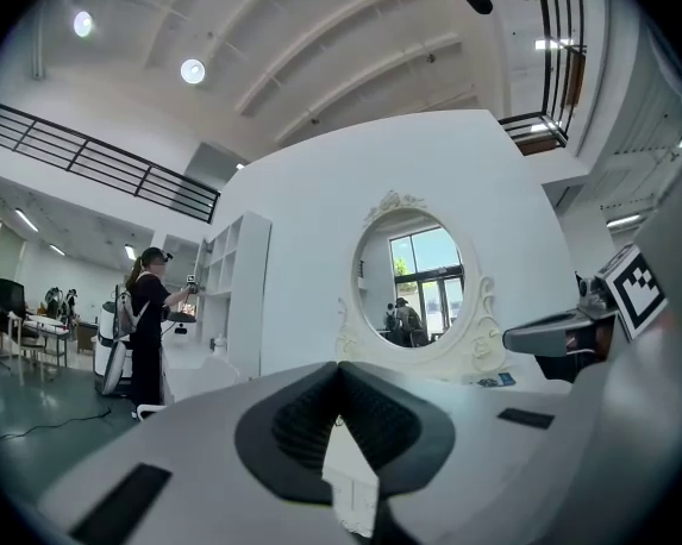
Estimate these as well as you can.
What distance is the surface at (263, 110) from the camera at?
In camera coordinates, the surface at (263, 110) has a depth of 11.1 feet.
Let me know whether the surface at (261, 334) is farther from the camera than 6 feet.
No
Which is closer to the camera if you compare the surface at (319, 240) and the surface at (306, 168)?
Measured from the camera, the closer of the surface at (319, 240) and the surface at (306, 168) is the surface at (319, 240).
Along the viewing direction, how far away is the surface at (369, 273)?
Looking through the camera, the surface at (369, 273) is about 2.7 feet away.
